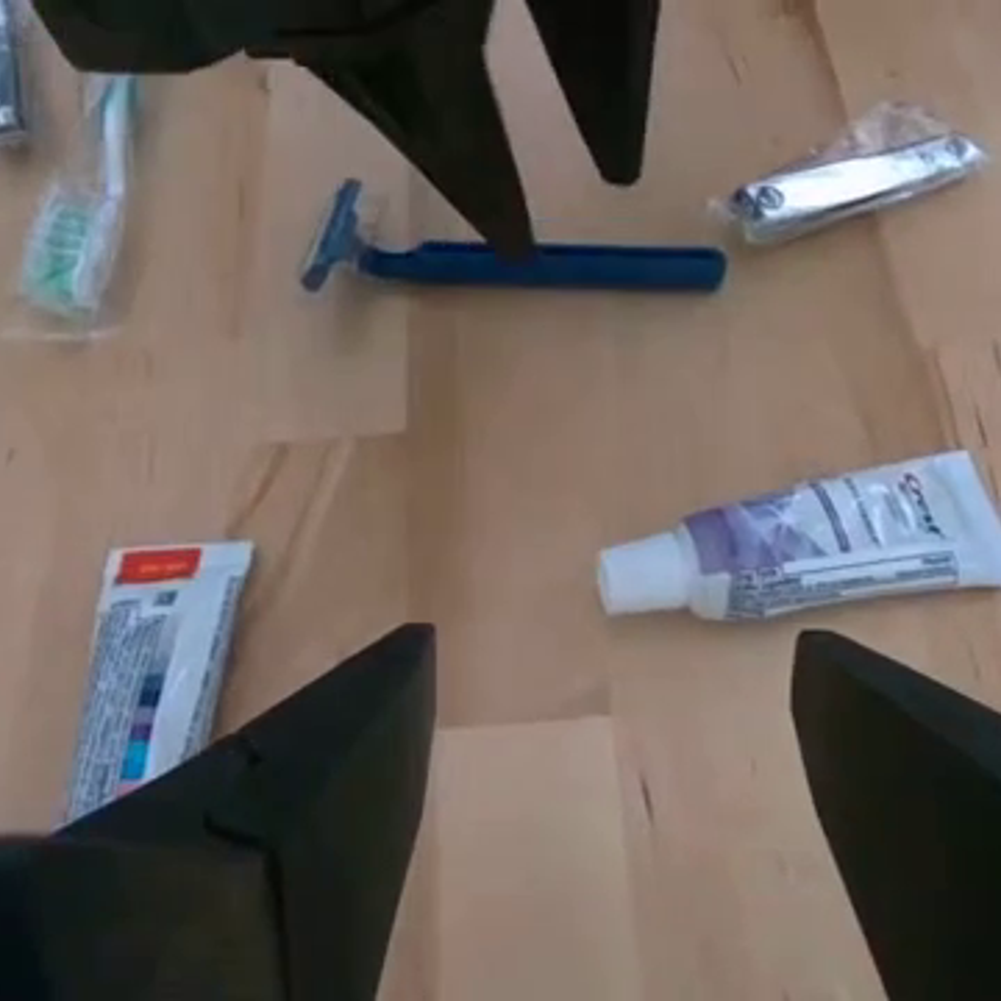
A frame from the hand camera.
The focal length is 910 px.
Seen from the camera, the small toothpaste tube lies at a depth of twenty centimetres.
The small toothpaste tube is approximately three centimetres in width.
